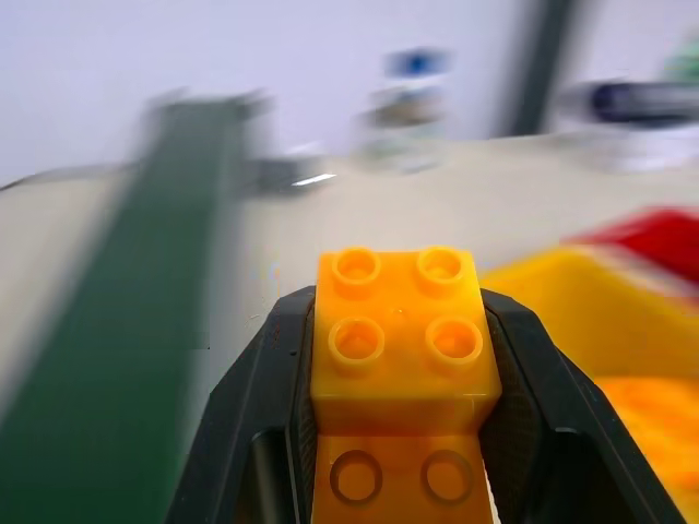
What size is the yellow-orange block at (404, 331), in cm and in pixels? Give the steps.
Real size ≈ 3.4 cm
Opposite edges: (404, 254), (406, 435)
Apparent size = √((406 − 404)² + (435 − 254)²) = 181 px
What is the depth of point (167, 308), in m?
0.194
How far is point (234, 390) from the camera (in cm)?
6.4
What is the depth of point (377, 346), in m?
0.073
